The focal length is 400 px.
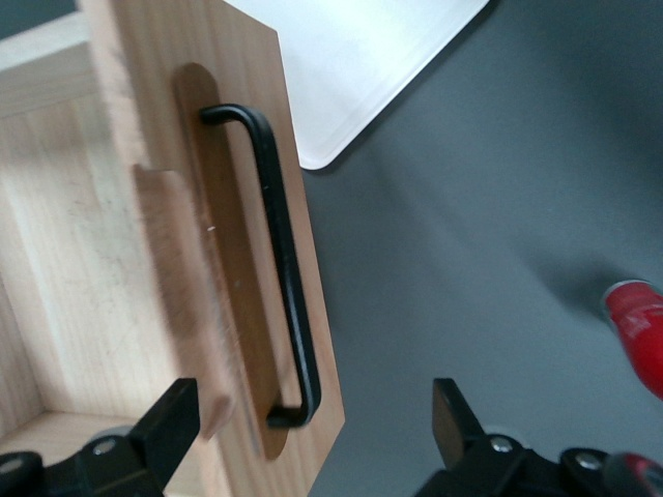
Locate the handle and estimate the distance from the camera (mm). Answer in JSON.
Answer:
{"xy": [285, 300], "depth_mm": 187}

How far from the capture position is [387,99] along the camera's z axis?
39.8 cm

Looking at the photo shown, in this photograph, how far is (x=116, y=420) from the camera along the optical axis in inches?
13.59

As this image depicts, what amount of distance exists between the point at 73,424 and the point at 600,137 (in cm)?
53.0

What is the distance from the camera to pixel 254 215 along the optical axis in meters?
0.21

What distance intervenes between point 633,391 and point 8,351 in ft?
1.92

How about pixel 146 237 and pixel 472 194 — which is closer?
pixel 146 237

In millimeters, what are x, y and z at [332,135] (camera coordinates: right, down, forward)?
(-5, -122, 426)

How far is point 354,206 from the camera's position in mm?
441

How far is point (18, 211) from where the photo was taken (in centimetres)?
32.9

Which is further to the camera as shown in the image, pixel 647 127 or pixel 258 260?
pixel 647 127

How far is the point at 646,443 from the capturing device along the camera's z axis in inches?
15.41

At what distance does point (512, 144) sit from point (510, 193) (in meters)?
0.04

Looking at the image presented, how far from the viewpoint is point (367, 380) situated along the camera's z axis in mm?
491

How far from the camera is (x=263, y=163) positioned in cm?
17.2

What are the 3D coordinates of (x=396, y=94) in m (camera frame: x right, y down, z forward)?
(0.059, -0.153, 0.395)

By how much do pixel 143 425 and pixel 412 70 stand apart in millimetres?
375

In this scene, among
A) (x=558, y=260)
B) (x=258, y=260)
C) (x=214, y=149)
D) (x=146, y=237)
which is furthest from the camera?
(x=558, y=260)
